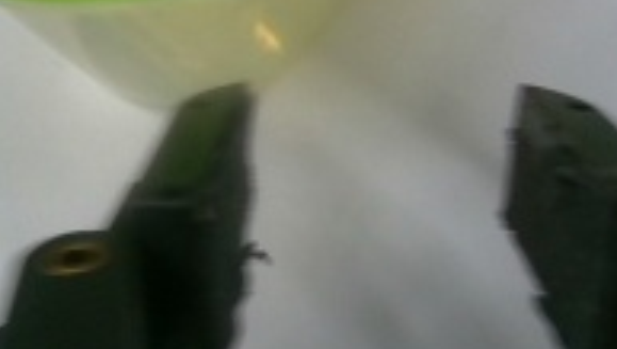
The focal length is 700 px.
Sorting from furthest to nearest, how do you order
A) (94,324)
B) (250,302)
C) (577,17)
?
(577,17) → (250,302) → (94,324)

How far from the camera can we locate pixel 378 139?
0.169 metres

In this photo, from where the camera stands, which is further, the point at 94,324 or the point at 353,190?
the point at 353,190

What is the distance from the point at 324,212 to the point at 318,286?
18 millimetres

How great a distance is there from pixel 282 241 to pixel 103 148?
0.056 meters

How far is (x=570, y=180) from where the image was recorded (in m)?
0.079

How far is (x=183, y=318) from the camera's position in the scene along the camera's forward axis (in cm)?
7.7

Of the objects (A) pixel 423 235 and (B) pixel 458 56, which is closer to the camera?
(A) pixel 423 235

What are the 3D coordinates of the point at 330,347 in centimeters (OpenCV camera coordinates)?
(0.5, 3.5, 14.7)

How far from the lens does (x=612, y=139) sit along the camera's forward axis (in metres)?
0.082

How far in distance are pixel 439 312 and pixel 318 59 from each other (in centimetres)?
7.4

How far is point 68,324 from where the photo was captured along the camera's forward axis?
2.49 inches

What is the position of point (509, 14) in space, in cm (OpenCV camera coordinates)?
(5.4, -4.3, 18.1)

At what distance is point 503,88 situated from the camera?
6.73 inches

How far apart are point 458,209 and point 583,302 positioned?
81 millimetres

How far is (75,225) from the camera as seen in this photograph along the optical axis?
17.1 centimetres

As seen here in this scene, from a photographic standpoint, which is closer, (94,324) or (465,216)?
(94,324)

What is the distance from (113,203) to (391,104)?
0.239 ft

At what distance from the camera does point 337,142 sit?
0.561 feet

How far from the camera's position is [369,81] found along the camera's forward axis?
0.585 ft

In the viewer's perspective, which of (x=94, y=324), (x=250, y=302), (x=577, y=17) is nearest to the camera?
(x=94, y=324)

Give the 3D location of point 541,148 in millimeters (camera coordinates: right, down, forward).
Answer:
(29, -3, 85)
